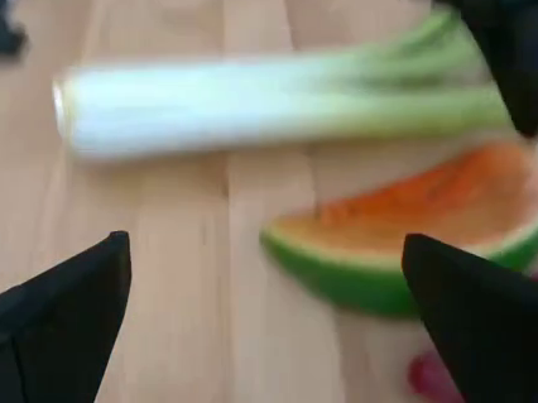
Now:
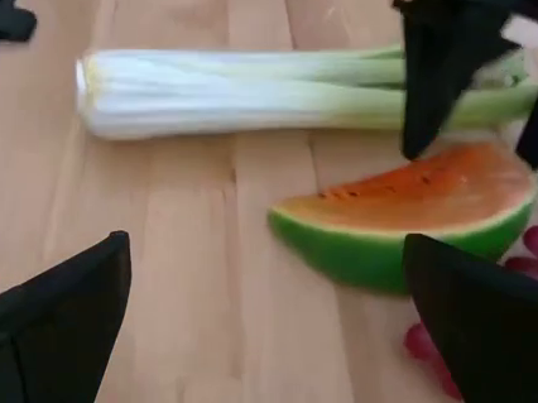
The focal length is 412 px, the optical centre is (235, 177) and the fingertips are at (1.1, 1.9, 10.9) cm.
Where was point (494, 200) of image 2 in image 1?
[511, 211]
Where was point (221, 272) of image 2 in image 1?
[211, 299]
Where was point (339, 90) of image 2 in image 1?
[337, 99]
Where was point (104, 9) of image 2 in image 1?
[96, 16]
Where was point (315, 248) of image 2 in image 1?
[309, 272]
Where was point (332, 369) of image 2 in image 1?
out of view
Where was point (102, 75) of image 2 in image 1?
[82, 96]
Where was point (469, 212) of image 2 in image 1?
[483, 227]
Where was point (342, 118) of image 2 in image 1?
[344, 127]
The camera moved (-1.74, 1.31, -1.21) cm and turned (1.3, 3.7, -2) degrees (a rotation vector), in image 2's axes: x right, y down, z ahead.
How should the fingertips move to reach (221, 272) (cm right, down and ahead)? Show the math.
Match in image 1: (211, 299)
Lens distortion: small
With the camera's turn undone = (211, 299) rotated by (-1.3, -3.7, 2) degrees = (179, 309)
Disparity in x = 179 − 221 = -42 px
Pixels from centre = 179 − 235 = -56 px
Depth = (focal length × move right − pixels from centre × move ahead) ÷ disparity = (412 × (-1.74) − (-56) × (-1.21)) ÷ (-42) = (-716.88 − 67.76) ÷ (-42) = -784.64 ÷ (-42) = 18.7 cm
Right of the camera = (x − centre x) × depth ÷ focal length = (221 − 235) × 18.7 ÷ 412 = -0.6 cm
Down from the camera = (y − centre y) × depth ÷ focal length = (272 − 177) × 18.7 ÷ 412 = 4.3 cm
From the fingertips = (right, down, depth) − fingertips = (-0.6, 4.3, 18.7) − (1.1, 1.9, 10.9) = (-1.7, 2.4, 7.8) cm
Between the fingers? no
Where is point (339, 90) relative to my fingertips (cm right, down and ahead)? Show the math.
Match in image 1: (337, 99)
Lens distortion: small
With the camera's turn undone = (337, 99) rotated by (-1.3, -3.7, 2) degrees = (311, 113)
Disparity in x = 311 − 339 = -28 px
Pixels from centre = 311 − 235 = 76 px
Depth = (focal length × move right − pixels from centre × move ahead) ÷ disparity = (412 × (-1.74) − 76 × (-1.21)) ÷ (-28) = (-716.88 − (-91.96)) ÷ (-28) = -624.92 ÷ (-28) = 22.3 cm
Right of the camera = (x − centre x) × depth ÷ focal length = (339 − 235) × 22.3 ÷ 412 = 5.6 cm
Down from the camera = (y − centre y) × depth ÷ focal length = (90 − 177) × 22.3 ÷ 412 = -4.7 cm
From the fingertips = (right, down, depth) − fingertips = (5.6, -4.7, 22.3) − (1.1, 1.9, 10.9) = (4.5, -6.6, 11.4) cm
Between the fingers? no
